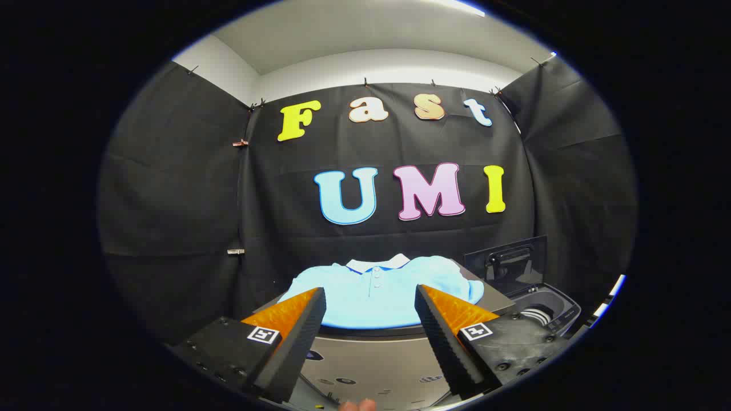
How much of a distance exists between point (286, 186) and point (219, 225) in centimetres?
47.0

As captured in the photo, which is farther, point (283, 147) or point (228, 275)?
point (283, 147)

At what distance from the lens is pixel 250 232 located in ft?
3.053

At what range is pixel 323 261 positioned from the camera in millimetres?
960

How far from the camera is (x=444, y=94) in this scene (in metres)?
0.963

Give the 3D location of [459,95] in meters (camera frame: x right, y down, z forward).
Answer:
(0.637, -0.959, 0.958)

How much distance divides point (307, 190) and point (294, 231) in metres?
0.269

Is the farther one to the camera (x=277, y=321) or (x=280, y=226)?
(x=280, y=226)

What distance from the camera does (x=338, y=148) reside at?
973 millimetres

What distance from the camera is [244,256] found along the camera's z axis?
0.909 m

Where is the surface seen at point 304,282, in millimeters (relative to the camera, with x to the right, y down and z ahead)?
(-132, 159, 336)

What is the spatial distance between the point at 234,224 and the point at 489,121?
1.800 m

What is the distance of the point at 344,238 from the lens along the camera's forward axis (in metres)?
0.959

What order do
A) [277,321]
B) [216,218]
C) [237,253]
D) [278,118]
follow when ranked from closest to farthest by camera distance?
[277,321], [216,218], [237,253], [278,118]

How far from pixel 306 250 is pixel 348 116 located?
3.038 ft

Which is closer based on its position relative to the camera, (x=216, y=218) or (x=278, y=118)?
(x=216, y=218)

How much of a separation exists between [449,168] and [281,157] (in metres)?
0.973

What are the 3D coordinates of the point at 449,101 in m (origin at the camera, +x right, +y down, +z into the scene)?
(0.539, -0.866, 0.960)

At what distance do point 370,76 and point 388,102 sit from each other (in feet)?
1.191

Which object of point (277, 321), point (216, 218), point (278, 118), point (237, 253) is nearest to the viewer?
point (277, 321)

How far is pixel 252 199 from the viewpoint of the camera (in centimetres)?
94.8

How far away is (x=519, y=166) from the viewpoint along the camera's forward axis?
3.036ft

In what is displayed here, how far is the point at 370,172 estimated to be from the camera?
962 millimetres
